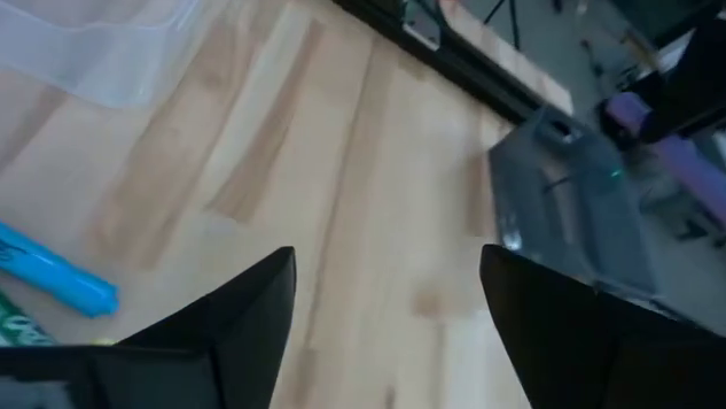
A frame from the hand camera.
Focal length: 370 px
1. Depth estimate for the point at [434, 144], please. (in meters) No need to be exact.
Maybe 0.40 m.
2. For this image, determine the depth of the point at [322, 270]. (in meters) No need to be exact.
0.27 m.
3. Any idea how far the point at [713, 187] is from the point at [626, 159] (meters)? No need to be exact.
That's roughly 3.42 m.
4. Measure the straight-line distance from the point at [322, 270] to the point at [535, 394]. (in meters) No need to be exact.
approx 0.20 m
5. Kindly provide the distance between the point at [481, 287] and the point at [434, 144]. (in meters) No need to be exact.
That's roughly 0.15 m.
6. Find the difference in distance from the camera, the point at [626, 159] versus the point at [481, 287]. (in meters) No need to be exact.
Something like 2.67 m.
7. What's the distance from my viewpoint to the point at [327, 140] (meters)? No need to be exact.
Maybe 0.32 m.
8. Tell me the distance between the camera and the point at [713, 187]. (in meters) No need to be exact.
Somewhere near 0.23 m.
